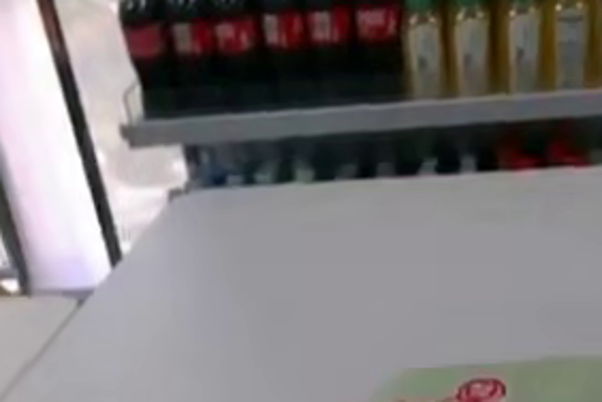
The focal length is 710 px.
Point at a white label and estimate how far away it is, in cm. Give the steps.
Pixel: (524, 24)
Endpoints: (524, 13), (524, 90)
Apparent span = 90 - 13 = 77 px
True span ~ 11.0 cm
Distance = focal length * true span / apparent span = 710 * 11.0 / 77 = 101.4 cm
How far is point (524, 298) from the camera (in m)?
0.413
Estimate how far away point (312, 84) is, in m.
1.104
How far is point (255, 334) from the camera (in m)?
0.407
